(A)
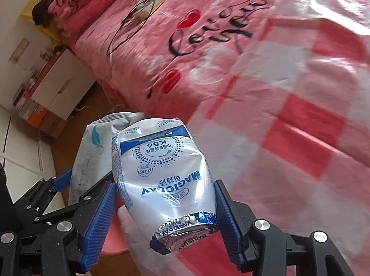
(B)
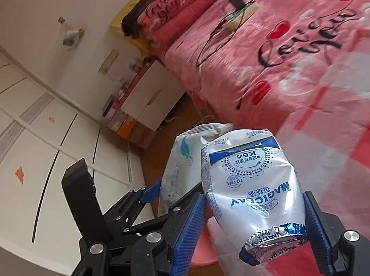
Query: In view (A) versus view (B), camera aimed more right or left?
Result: Right
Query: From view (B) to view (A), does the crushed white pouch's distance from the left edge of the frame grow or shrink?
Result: Shrink
